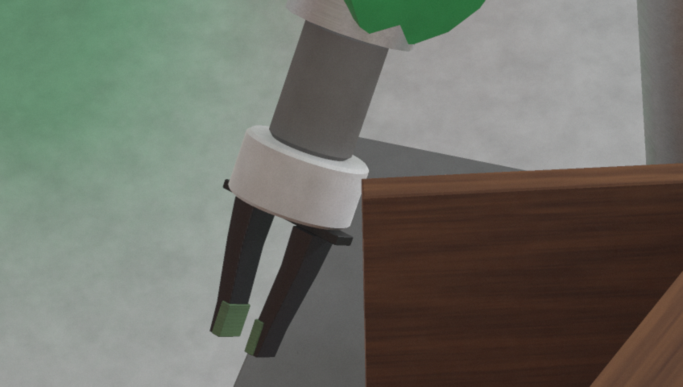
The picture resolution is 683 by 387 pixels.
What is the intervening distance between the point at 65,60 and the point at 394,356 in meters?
2.060

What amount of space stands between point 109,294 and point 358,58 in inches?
64.12

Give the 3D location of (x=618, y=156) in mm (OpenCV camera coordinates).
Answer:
(381, -50, 3044)

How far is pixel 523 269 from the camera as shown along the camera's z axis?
3.801 ft

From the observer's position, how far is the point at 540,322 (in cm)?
119.1

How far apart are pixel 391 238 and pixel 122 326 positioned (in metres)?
1.750

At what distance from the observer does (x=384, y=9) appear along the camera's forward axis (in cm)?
128.1

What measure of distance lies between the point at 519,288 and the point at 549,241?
1.51 inches

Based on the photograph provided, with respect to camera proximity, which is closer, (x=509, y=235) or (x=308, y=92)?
(x=509, y=235)

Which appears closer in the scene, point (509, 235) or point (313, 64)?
point (509, 235)

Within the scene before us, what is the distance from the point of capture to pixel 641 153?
9.997 ft

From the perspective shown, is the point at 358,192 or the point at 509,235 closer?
the point at 509,235

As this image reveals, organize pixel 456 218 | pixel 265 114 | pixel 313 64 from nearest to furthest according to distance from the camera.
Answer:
pixel 456 218 → pixel 313 64 → pixel 265 114

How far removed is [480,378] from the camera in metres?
1.223

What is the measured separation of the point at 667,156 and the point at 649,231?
0.287m

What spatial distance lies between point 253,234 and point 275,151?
7.3 cm

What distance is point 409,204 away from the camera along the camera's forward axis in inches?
44.03

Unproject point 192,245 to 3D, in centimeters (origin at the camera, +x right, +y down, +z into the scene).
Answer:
(-19.8, 6.9, 294.7)

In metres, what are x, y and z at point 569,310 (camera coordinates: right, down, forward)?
(0.122, 0.063, 1.184)

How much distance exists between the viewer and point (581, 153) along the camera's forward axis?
10.004 feet

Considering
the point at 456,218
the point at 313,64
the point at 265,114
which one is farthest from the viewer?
the point at 265,114

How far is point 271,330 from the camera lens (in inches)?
52.93

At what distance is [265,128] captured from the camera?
135.3 centimetres
